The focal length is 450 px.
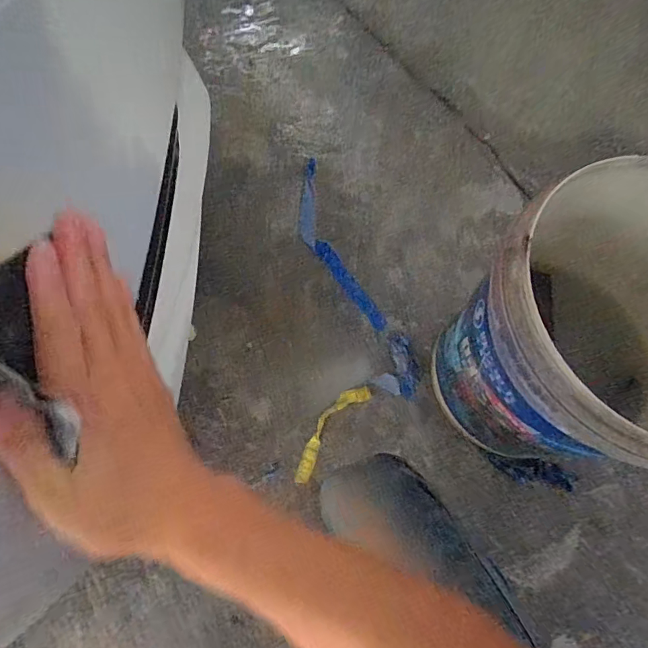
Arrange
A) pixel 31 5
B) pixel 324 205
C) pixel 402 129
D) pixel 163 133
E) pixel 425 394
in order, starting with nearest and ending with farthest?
1. pixel 31 5
2. pixel 163 133
3. pixel 425 394
4. pixel 324 205
5. pixel 402 129

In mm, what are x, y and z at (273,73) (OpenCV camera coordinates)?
(-106, -530, 954)

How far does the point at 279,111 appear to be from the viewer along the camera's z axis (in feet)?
3.028

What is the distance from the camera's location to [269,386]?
0.729 meters

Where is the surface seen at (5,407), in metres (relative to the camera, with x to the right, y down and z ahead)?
(-0.139, 0.036, 0.196)

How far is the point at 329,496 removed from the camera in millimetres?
522

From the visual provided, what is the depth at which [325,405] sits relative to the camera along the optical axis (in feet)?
2.362

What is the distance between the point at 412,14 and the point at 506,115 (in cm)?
29.2

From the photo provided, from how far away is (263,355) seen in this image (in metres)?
0.744

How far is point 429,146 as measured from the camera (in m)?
0.918

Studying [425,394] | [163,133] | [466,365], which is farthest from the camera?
[425,394]

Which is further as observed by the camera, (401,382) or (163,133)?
(401,382)

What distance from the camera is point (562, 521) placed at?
0.689 m

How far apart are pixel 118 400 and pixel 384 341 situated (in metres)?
0.576

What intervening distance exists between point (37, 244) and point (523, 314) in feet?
1.268

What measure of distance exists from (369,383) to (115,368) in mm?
539

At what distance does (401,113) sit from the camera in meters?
0.951

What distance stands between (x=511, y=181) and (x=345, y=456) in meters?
0.615

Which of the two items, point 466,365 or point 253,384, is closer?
point 466,365

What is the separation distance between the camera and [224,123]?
0.915 meters

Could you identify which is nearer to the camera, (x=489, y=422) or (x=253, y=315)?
(x=489, y=422)

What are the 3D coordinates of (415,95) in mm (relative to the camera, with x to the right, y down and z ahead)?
(194, -483, 952)

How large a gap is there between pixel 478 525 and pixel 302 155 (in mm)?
723
